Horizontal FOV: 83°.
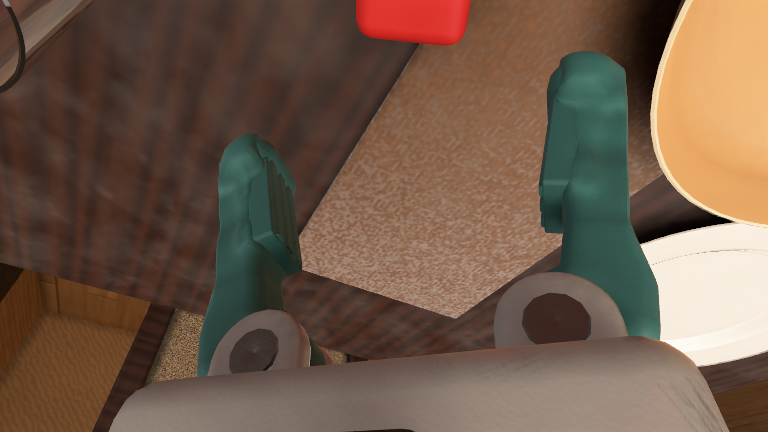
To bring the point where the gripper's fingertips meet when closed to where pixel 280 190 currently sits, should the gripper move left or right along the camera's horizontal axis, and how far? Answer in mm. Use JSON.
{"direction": "left", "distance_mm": 34}

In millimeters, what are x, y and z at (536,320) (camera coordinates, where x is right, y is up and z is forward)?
(22, -15, 64)

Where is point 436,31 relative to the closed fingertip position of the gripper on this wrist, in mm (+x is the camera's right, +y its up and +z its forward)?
(16, 55, 67)

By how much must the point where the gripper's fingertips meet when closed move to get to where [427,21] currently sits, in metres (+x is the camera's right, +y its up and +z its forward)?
(0.012, 0.059, 0.065)

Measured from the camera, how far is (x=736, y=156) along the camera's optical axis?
263 mm

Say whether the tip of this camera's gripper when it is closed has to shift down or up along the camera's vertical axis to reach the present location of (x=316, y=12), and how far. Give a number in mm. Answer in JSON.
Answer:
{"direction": "up", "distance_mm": 89}

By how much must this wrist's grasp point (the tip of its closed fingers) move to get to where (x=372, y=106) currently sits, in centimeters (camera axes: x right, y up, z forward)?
(-1.4, 4.8, 16.5)

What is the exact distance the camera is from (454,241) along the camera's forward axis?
37.5cm

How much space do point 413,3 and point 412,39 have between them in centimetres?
1.6

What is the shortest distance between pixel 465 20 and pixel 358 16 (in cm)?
4.7

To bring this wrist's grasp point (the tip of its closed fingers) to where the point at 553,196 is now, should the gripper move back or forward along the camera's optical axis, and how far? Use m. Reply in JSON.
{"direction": "back", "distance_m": 0.036}

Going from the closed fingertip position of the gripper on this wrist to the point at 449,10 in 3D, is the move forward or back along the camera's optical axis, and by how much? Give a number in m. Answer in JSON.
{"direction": "forward", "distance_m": 0.060}

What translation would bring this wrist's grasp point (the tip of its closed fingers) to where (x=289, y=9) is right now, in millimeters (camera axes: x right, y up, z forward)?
(-59, 90, 120)

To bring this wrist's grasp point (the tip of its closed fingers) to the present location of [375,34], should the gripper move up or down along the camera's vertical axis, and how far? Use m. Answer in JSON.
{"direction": "up", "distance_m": 0.057}

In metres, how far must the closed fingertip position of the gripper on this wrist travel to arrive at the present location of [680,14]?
0.134

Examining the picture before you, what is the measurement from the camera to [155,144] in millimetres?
319

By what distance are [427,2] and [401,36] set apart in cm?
1.9

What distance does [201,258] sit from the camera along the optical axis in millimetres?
427

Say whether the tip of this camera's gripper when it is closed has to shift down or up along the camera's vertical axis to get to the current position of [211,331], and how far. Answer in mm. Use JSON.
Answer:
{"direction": "down", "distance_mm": 47}

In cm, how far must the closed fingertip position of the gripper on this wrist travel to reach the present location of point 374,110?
17.3
